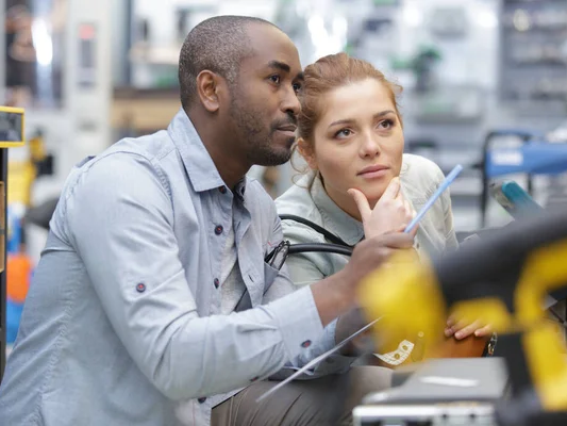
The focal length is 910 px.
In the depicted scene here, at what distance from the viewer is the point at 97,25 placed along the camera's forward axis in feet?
28.4

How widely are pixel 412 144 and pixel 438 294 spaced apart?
297 inches

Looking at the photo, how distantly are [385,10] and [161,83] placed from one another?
2.32 metres

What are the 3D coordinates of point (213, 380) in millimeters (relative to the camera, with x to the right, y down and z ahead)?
(-107, 256, 1387)

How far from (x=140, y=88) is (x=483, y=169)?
4.18 metres

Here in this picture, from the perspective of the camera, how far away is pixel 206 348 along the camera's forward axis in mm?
1361

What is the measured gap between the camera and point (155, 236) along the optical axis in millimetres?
1486

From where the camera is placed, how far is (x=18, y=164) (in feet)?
22.8

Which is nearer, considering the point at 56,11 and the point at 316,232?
the point at 316,232

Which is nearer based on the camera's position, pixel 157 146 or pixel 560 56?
pixel 157 146

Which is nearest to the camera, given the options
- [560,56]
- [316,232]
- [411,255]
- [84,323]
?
[411,255]

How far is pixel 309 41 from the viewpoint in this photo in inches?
288

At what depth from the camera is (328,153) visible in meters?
2.05

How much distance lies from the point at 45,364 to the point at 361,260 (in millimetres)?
651

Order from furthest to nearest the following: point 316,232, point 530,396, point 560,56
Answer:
point 560,56, point 316,232, point 530,396

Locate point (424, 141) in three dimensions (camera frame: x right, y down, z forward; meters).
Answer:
(1.30, -0.66, 8.38)

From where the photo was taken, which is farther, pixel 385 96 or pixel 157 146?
pixel 385 96

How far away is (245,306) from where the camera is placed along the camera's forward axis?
1835 millimetres

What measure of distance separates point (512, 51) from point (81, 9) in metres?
4.18

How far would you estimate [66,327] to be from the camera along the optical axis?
160 centimetres

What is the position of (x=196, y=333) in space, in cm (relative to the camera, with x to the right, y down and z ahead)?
(-13, 18, 137)

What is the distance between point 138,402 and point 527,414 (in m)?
0.93

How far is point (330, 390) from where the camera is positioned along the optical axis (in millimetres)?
1783
